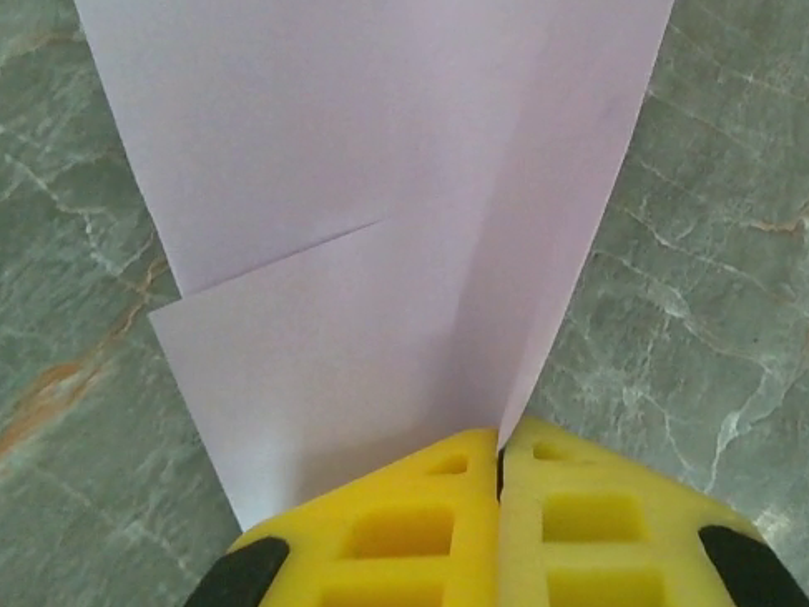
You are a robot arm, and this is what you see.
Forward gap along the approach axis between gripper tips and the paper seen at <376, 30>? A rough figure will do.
~45 mm
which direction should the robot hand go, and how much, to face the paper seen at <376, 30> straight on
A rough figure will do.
left 24 mm, up 51 mm
